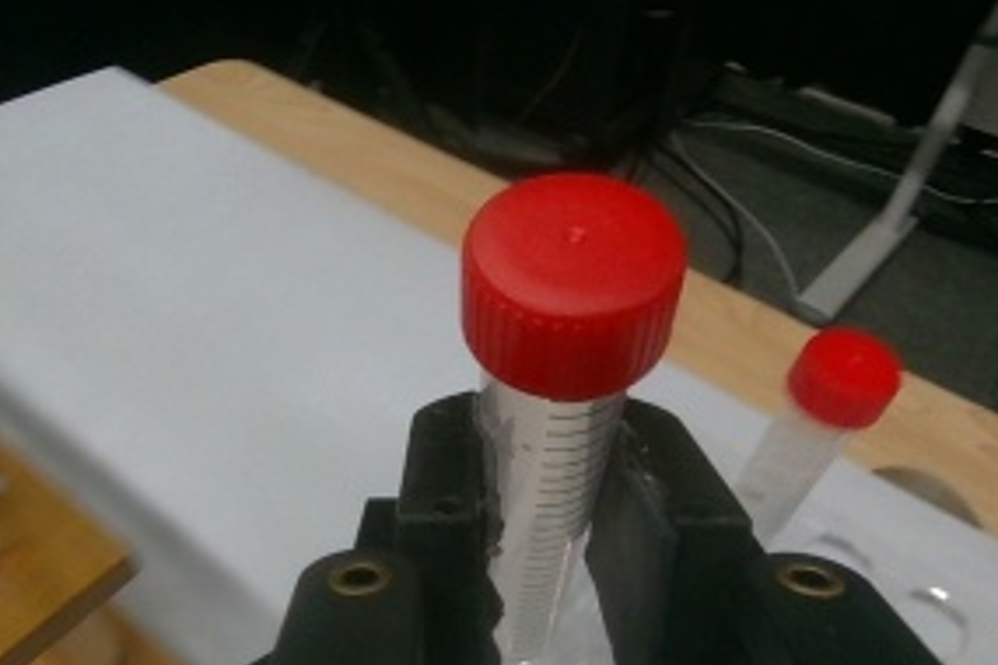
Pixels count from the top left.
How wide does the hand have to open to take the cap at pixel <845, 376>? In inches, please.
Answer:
0.8 inches
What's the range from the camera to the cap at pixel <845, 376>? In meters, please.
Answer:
0.158 meters
